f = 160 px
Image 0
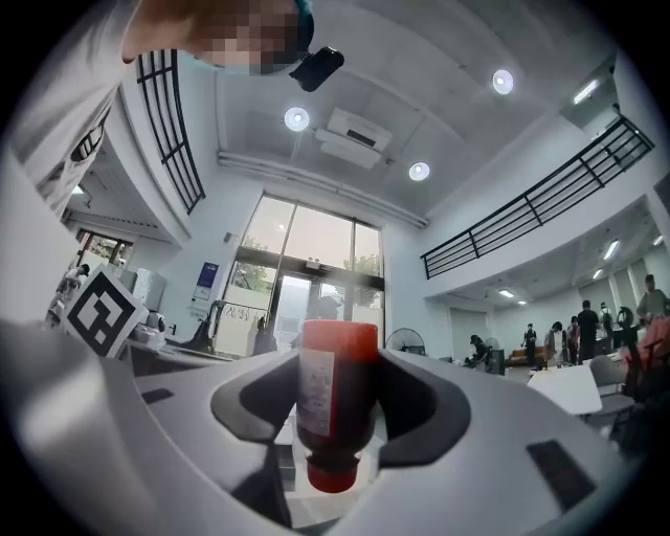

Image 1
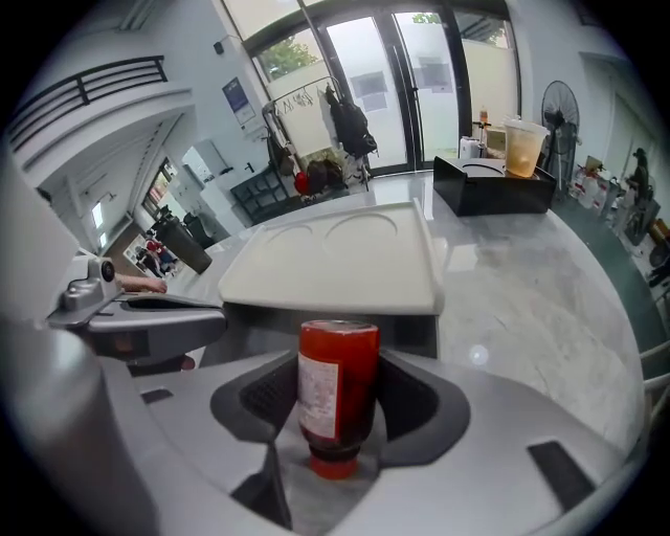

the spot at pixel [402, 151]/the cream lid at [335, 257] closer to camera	The cream lid at [335, 257]
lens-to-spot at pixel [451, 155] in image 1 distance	6 feet
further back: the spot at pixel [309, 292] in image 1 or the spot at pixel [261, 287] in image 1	The spot at pixel [261, 287] in image 1
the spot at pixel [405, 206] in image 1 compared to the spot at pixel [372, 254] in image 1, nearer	The spot at pixel [372, 254] in image 1
